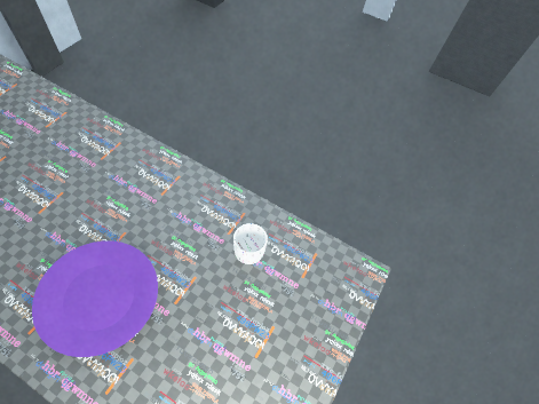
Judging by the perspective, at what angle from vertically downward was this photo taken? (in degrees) 34
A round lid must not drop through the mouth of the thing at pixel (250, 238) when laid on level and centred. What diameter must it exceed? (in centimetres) 7.0
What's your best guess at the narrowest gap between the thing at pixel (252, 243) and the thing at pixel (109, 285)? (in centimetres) 18.2
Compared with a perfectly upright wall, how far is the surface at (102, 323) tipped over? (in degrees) 89
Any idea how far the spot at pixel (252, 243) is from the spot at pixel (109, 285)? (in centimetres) 33.6
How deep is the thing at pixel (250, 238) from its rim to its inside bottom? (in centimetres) 5.7
